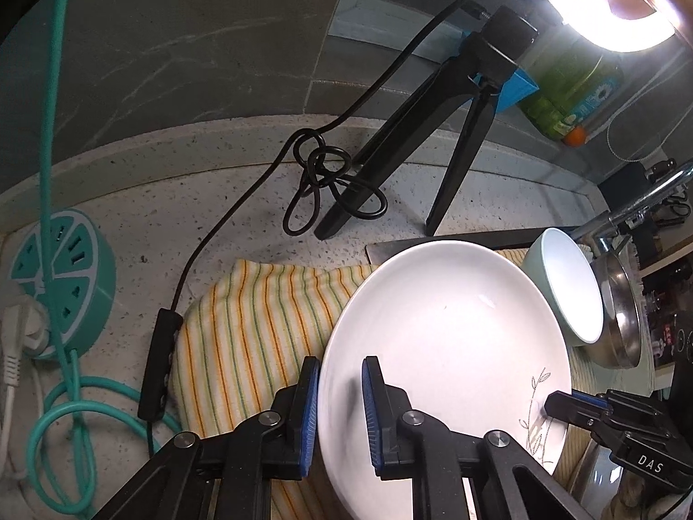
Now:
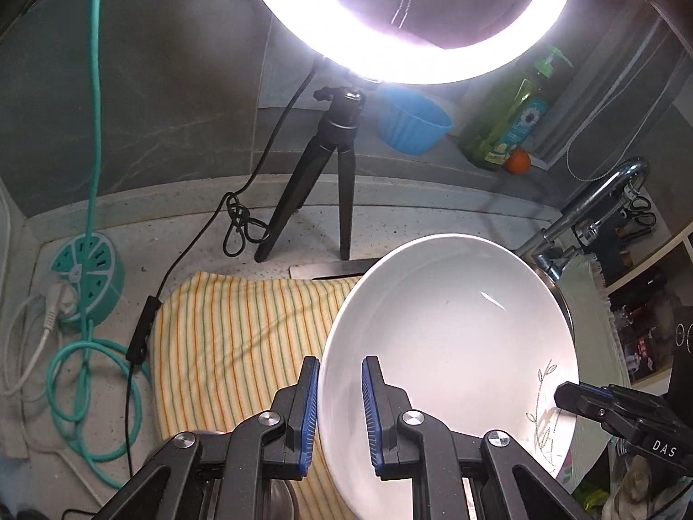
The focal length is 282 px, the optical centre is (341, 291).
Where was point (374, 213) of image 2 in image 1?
hidden
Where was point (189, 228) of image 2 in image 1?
[211, 191]
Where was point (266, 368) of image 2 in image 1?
hidden
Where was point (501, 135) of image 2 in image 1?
[573, 106]
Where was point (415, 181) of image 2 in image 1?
[490, 142]
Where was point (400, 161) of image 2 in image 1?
hidden
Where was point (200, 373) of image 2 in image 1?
hidden
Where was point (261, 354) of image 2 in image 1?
hidden
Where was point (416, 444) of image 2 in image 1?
on the gripper
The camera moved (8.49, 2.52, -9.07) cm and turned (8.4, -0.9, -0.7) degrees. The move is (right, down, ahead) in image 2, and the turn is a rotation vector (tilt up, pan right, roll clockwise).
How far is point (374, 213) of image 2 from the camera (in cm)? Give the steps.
Match in image 1: hidden, so can't triangulate
Depth ≈ 40.9 cm
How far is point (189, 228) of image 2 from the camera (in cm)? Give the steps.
Match in image 1: (211, 191)
Lens distortion: too large to triangulate
Depth ≈ 31.1 cm
